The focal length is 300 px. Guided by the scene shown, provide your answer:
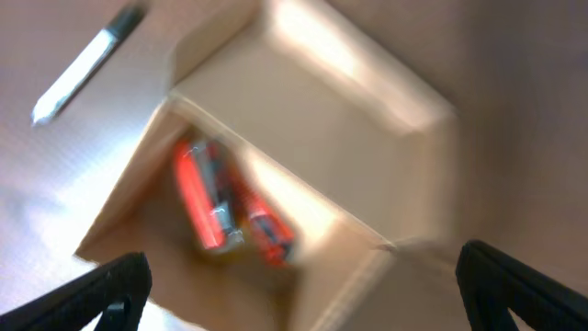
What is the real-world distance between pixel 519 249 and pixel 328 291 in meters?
0.236

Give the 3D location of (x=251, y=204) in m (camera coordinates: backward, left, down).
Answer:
(-0.304, 0.041, 0.041)

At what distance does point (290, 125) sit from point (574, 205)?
33.6 centimetres

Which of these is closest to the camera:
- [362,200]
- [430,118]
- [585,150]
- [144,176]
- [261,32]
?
[362,200]

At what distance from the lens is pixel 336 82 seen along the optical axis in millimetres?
279

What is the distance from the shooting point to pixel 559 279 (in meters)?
0.341

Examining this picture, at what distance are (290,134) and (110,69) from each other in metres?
0.192

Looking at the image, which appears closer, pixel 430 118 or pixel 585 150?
pixel 430 118

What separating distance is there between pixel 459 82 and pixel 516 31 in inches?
2.80

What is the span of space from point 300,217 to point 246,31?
0.617ft

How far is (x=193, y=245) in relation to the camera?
310 millimetres

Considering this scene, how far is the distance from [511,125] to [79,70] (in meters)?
0.429

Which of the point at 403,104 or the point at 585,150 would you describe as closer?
the point at 403,104

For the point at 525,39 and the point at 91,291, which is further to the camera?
the point at 525,39

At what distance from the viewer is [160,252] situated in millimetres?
274

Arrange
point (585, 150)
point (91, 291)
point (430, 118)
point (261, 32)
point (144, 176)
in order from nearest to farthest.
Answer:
point (91, 291)
point (144, 176)
point (261, 32)
point (430, 118)
point (585, 150)

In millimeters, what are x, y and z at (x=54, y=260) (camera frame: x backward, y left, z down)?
(-311, 250, 102)

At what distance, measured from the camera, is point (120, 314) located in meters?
0.070

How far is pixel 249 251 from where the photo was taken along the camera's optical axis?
0.316 meters

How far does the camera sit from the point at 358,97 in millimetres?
284

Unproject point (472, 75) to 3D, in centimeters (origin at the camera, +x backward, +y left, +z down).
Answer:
(-29.4, -18.0, -8.8)

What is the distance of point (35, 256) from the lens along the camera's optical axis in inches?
12.18

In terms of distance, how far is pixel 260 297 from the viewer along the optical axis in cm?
31.2
